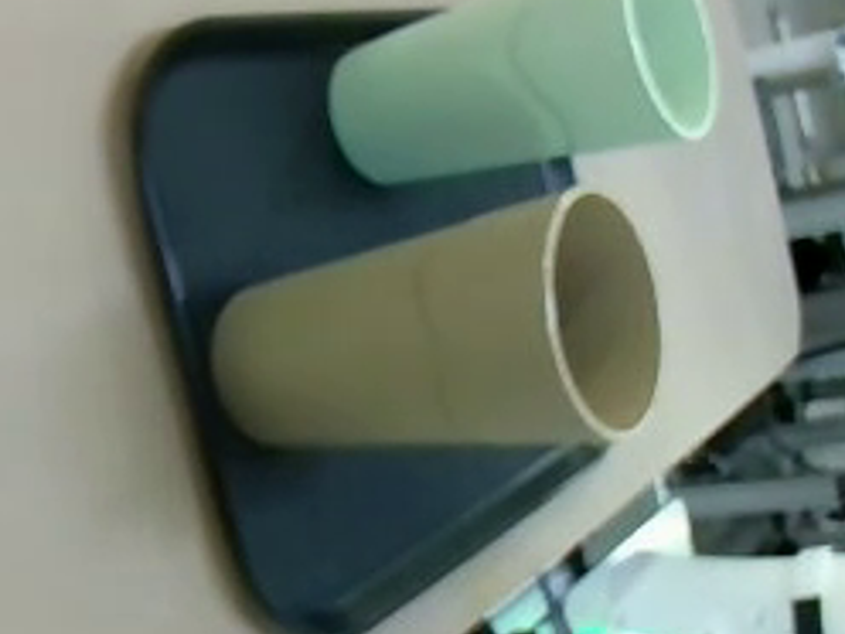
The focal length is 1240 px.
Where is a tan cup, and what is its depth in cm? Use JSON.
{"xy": [505, 328], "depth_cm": 38.5}
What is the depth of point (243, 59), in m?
0.52
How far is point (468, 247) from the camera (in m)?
0.40
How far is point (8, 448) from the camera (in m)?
0.41
